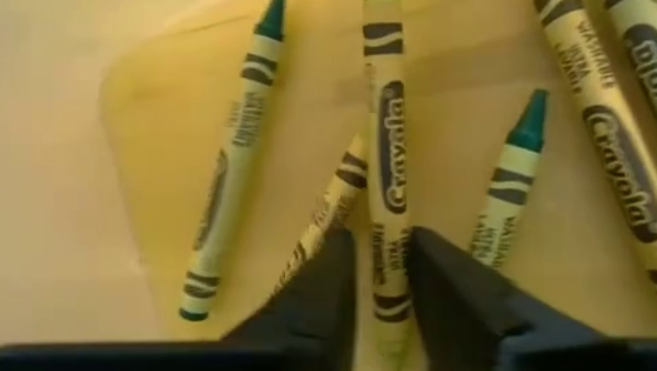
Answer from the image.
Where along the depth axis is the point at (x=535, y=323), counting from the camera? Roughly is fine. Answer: Approximately 0.06 meters.
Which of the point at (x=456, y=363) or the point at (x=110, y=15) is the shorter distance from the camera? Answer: The point at (x=456, y=363) is closest.
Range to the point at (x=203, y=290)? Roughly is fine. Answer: Roughly 0.13 meters from the viewpoint.
